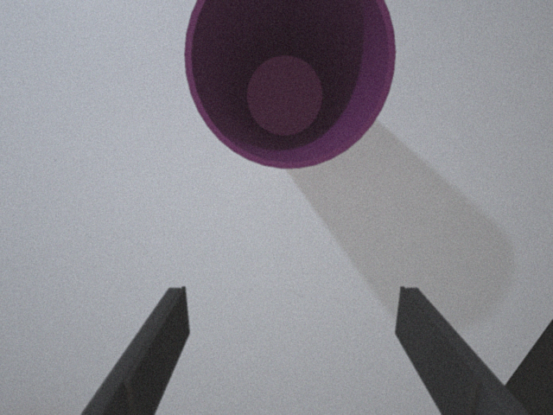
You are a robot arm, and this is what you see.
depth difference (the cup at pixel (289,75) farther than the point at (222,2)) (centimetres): 8.7
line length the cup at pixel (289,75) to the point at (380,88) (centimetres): 10.4
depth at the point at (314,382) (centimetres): 28.1
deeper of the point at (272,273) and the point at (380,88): point at (272,273)
